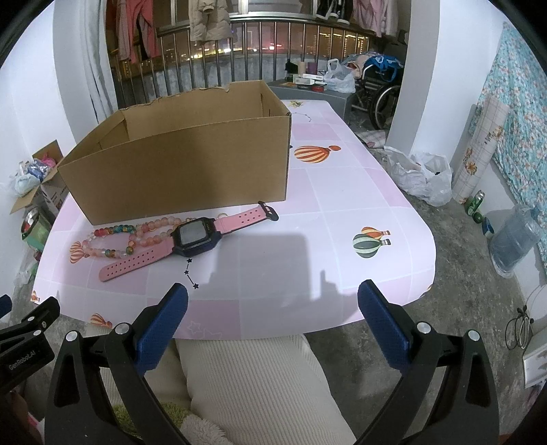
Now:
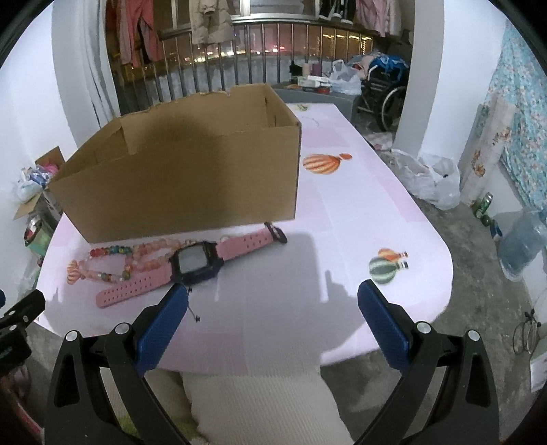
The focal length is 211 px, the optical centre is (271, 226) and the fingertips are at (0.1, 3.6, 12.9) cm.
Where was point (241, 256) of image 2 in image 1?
[237, 230]
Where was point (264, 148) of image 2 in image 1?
[258, 135]
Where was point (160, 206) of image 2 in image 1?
[163, 187]
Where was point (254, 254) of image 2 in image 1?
[249, 228]
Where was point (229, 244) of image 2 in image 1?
[226, 220]
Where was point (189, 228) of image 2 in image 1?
[189, 207]
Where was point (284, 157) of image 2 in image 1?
[276, 144]
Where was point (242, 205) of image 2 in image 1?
[238, 186]
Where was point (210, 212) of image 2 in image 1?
[208, 193]
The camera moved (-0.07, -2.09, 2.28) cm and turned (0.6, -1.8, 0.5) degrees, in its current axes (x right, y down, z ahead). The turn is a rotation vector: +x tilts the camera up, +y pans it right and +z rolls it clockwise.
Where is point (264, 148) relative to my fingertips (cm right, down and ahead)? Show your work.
In image 1: (258, 135)
Lens distortion: too large to triangulate
Estimated depth ≈ 16.3 cm
Right of the camera ≈ -0.6 cm
Down from the camera ≈ -6.4 cm
Offset = (right, down, depth) − fingertips = (-0.6, -6.4, 16.3) − (0.1, 3.6, 12.9) = (-0.7, -10.0, 3.4) cm
Between the fingers? no
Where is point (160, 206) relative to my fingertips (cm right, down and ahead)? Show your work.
In image 1: (163, 187)
Lens distortion: too large to triangulate
Estimated depth ≈ 19.4 cm
Right of the camera ≈ -11.4 cm
Down from the camera ≈ -2.0 cm
Offset = (right, down, depth) − fingertips = (-11.4, -2.0, 19.4) − (0.1, 3.6, 12.9) = (-11.5, -5.6, 6.5) cm
Between the fingers? no
